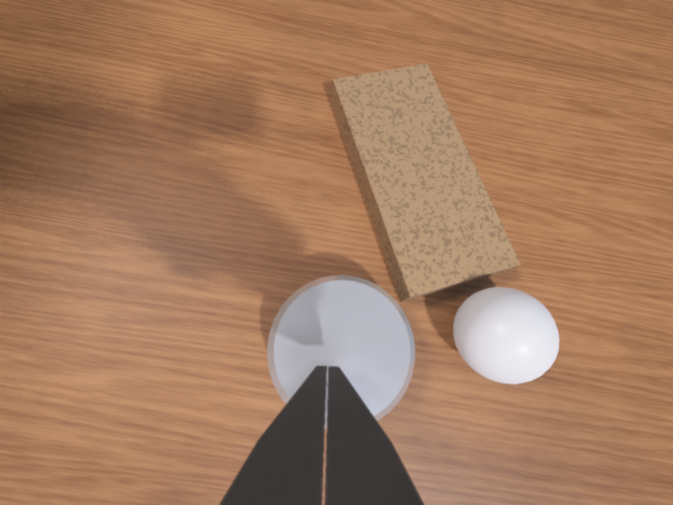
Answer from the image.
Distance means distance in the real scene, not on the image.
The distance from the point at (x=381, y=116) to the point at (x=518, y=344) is 7.0 in.
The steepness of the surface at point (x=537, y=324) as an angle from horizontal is 11°.
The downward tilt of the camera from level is 72°.
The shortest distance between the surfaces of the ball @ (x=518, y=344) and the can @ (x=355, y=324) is 1.1 in.
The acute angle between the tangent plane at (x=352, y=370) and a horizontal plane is 0°.
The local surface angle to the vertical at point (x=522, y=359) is 56°.
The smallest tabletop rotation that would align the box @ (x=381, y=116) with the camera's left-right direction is 74°.
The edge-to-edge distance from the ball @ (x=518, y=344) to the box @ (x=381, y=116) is 0.3 in.
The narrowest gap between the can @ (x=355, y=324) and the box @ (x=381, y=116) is 0.4 in.
